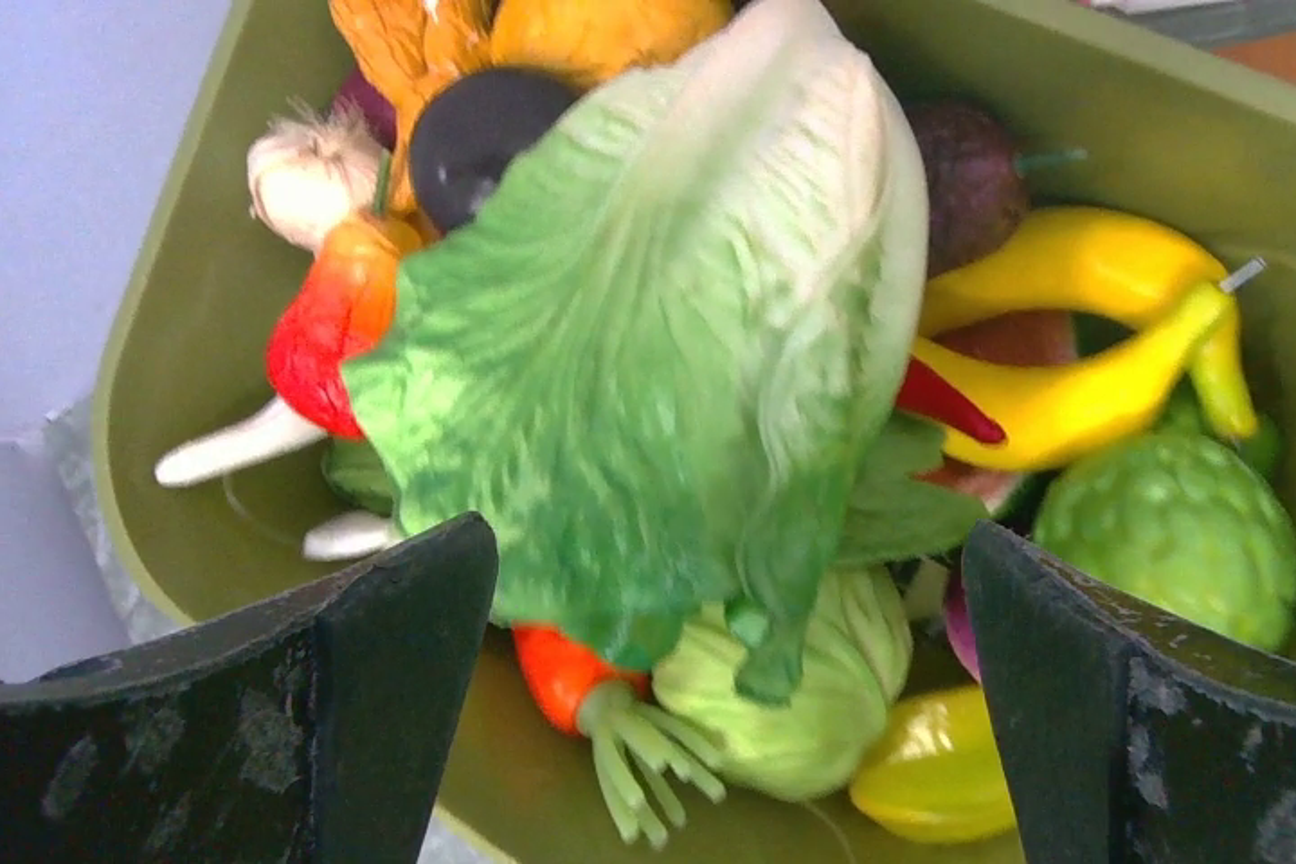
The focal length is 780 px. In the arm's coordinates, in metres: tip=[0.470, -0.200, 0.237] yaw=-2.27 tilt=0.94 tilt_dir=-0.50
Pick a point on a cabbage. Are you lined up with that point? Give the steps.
Cabbage: at (794, 747)
Spot straight below the gripper: (749, 521)
Gap right in the picture ≈ -0.011 m, after correcting for the viewing angle (in raw pixels, the point is right of the landing spot)
Gap up in the picture ≈ -0.083 m
Picture right, in the arm's axes = (cos(yaw), sin(yaw)) = (cos(-2.27), sin(-2.27)) = (-0.644, -0.765)
Picture up, in the arm's axes = (-sin(yaw), cos(yaw)) = (0.765, -0.644)
Move = gap right × picture right + gap up × picture up = -0.011 × (-0.644, -0.765) + (-0.083) × (0.765, -0.644) = (-0.056, 0.062) m
Target = tip + move = (0.470, -0.200) + (-0.056, 0.062) = (0.414, -0.138) m
Distance to move = √((-0.056)² + 0.062²) = 0.084 m
Lined up (within 0.02 m)? 0.084 ≥ 0.02, so no
